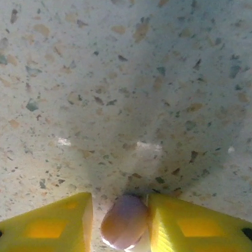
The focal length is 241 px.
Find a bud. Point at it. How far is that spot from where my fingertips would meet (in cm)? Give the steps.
Where the fingertips would meet: pixel (119, 204), depth: about 9.3 cm
Bud: pixel (126, 218), depth: about 8.2 cm
Ahead = object depth - fingertip depth = 8.2 - 9.3 = -1.1 cm
Right of the fingertips: about 0.2 cm
Down from the fingertips: about 0.1 cm
Total distance = sqrt(ahead^2 + right^2 + down^2) = sqrt((-1.1)^2 + 0.2^2 + 0.1^2) = 1.1 cm
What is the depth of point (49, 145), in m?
0.086
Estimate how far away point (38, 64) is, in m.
0.071
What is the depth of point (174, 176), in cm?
8.3
